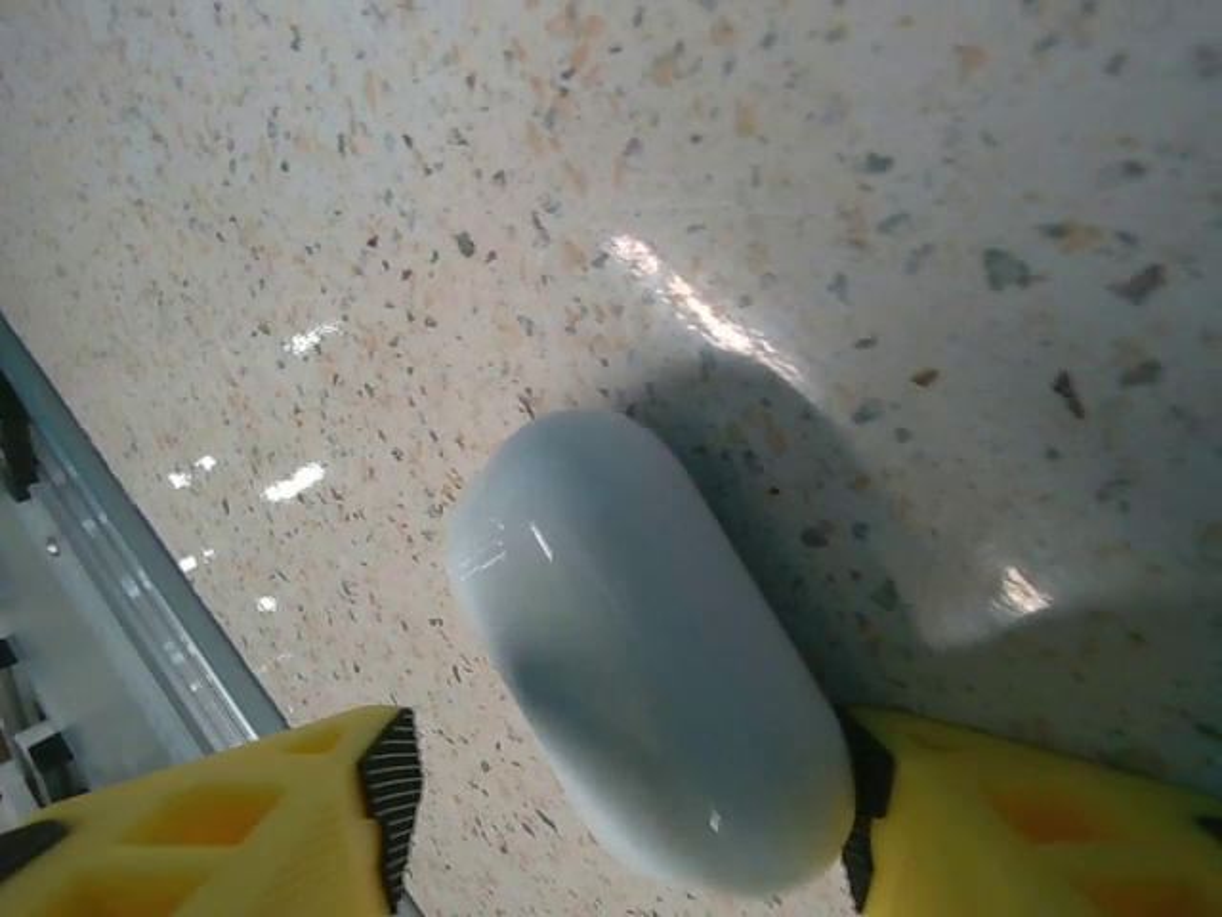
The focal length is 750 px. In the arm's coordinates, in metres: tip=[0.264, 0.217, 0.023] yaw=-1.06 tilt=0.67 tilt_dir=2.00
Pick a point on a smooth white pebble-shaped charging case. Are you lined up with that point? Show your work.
Smooth white pebble-shaped charging case: pixel (684, 726)
Going straight down, the gripper lands at: (624, 743)
Error right in the image ~ 0.013 m
Error up in the image ~ 0.015 m
Image right, in the arm's axes = (cos(yaw), sin(yaw)) = (cos(-1.06), sin(-1.06)) = (0.489, -0.872)
Image up, in the arm's axes = (-sin(yaw), cos(yaw)) = (0.872, 0.489)
Move = error right * image right + error up * image up = 0.013 * (0.489, -0.872) + 0.015 * (0.872, 0.489) = (0.019, -0.004) m
Goal = tip + move = (0.264, 0.217) + (0.019, -0.004) = (0.283, 0.213) m
Length of the move = sqrt(0.019**2 + (-0.004)**2) = 0.019 m
Lined up (within 0.02 m)? 0.019 < 0.02, so yes
